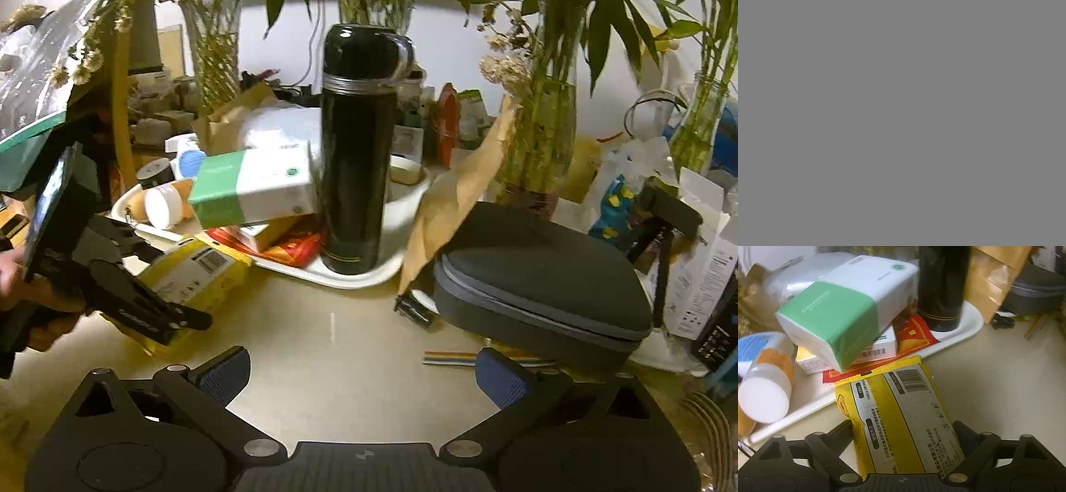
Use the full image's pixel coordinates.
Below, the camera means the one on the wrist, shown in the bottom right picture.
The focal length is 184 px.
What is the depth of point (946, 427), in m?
0.123
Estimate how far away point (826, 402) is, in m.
0.160
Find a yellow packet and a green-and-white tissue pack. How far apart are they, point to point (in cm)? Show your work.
Yellow packet: at (904, 414), depth ≈ 12.2 cm
Green-and-white tissue pack: at (845, 320), depth ≈ 12.9 cm
Difference in the image plane ≈ 8.2 cm
Depth difference = 12.9 - 12.2 = 0.7 cm
Straight-line distance = √(difference in the image plane² + depth difference²) = √(8.2² + 0.7²) = 8.2 cm
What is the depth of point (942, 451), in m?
0.108
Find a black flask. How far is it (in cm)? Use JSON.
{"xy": [942, 278], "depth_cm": 18.3}
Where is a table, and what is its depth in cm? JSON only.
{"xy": [1016, 390], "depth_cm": 18.4}
